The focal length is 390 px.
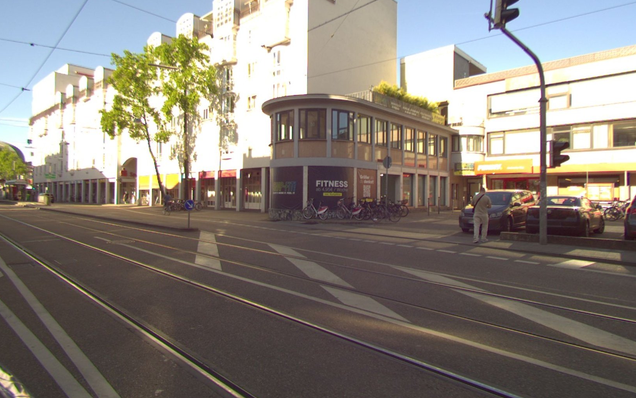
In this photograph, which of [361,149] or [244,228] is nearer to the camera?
[244,228]

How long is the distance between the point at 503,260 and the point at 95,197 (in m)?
68.1

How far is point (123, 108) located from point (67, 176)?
3938 cm

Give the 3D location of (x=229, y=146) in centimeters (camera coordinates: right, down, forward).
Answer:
(-760, -439, 3328)

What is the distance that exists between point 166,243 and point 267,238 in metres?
3.66

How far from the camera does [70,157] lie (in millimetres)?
64336

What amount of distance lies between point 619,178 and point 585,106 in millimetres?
5264

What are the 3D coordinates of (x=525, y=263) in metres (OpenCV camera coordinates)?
(5.07, 1.52, 9.60)

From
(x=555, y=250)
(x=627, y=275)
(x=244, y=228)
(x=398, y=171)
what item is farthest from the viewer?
(x=398, y=171)

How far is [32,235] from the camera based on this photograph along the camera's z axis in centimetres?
1409

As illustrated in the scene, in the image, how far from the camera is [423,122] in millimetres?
26665

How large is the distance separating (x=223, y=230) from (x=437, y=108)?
2081 centimetres

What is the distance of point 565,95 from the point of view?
28.1m

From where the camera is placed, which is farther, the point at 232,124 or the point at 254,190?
the point at 254,190

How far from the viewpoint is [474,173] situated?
3085 cm

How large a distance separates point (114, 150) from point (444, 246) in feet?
164

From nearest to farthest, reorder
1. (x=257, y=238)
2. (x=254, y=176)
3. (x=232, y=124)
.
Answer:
(x=257, y=238), (x=232, y=124), (x=254, y=176)

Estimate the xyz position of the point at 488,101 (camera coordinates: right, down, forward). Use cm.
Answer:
(1398, -779, 3177)

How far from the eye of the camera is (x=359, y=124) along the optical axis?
2225cm

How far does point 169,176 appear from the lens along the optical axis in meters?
41.6

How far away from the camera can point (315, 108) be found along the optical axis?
20999 mm

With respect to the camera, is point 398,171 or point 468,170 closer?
point 398,171

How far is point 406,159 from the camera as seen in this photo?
85.5 ft
